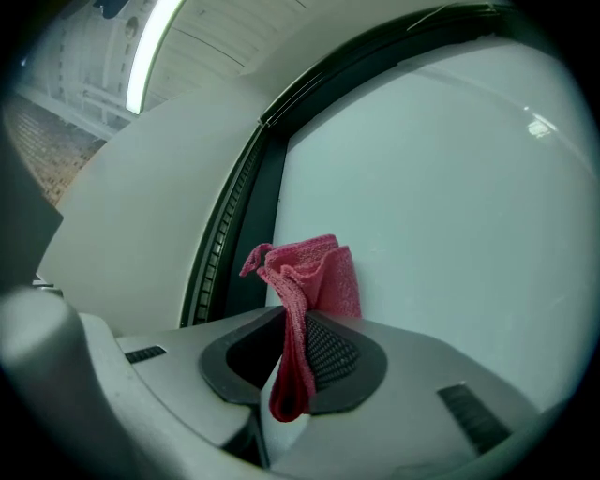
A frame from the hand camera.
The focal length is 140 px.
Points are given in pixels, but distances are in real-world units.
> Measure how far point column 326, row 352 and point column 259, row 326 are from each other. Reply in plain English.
A straight line from point column 326, row 352 to point column 259, row 326 would be 4.4 cm long.
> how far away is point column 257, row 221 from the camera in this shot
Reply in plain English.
In this image, the depth of point column 257, row 221 is roughly 21.8 cm.
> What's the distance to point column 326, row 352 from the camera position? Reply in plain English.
In camera coordinates, point column 326, row 352 has a depth of 7.2 cm.
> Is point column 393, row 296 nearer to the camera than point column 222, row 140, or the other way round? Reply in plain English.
Of point column 222, row 140 and point column 393, row 296, the shallower in depth is point column 393, row 296.
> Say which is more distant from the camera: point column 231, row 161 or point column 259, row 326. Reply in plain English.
In this photo, of point column 231, row 161 and point column 259, row 326, the more distant one is point column 231, row 161.
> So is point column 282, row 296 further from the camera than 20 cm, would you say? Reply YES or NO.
NO
